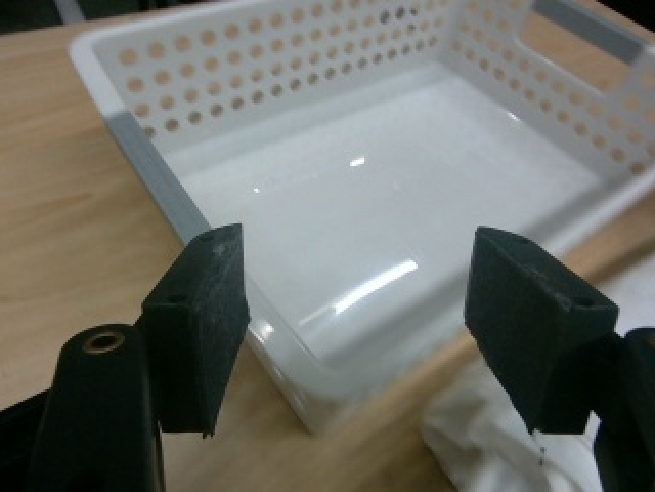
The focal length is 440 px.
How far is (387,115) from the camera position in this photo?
327 millimetres

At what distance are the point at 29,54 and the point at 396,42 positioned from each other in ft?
0.927

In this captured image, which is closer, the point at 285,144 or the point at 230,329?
the point at 230,329

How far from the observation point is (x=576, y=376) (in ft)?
0.242

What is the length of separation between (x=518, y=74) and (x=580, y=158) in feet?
0.251

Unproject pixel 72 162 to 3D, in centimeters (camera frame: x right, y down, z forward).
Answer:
(-15.7, -5.1, 26.7)

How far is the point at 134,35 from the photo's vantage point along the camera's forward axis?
22.6 cm

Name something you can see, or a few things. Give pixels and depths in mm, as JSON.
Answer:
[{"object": "basket", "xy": [138, 132], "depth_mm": 176}, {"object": "cloth", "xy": [498, 439], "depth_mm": 166}]

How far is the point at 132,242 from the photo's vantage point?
0.236 meters

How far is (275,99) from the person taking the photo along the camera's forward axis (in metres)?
0.309

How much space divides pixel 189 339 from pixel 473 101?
1.113 ft

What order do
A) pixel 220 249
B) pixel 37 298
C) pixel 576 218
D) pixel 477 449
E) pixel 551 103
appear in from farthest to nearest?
pixel 551 103 > pixel 576 218 > pixel 37 298 > pixel 477 449 > pixel 220 249

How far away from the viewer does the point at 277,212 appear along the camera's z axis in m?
0.259

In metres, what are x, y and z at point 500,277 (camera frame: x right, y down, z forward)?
(0.035, 0.006, 0.090)

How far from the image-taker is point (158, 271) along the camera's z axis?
0.747 ft

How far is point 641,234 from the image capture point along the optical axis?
284mm

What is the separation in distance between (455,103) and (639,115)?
0.120 metres

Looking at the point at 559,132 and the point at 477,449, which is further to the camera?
the point at 559,132
